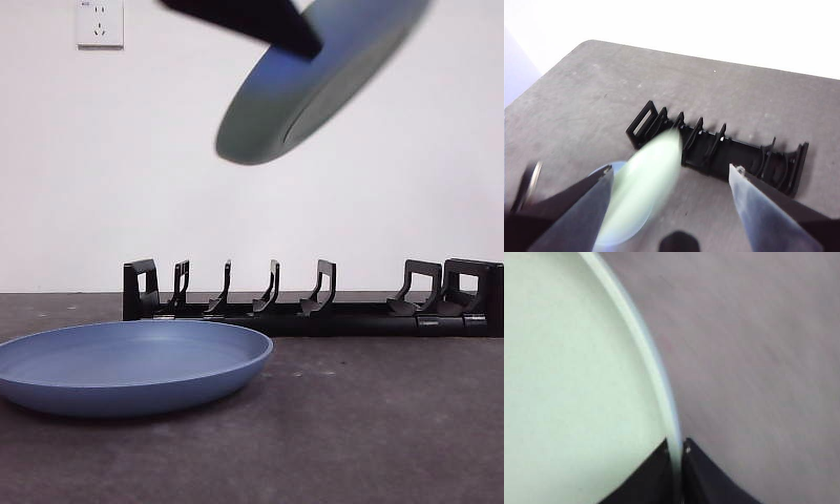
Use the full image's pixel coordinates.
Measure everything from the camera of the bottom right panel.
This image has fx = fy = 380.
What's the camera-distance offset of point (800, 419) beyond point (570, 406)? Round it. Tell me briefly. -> The front-to-back separation from point (570, 406) back to point (800, 419) is 7 inches.
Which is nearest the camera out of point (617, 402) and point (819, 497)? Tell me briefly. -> Of point (617, 402) and point (819, 497), the one in front from the camera's view is point (617, 402).
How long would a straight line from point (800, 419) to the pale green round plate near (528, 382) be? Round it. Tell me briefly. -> Going straight from point (800, 419) to the pale green round plate near (528, 382) covers 10 inches.
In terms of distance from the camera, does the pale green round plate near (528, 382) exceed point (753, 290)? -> nope
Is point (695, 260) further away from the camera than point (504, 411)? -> yep
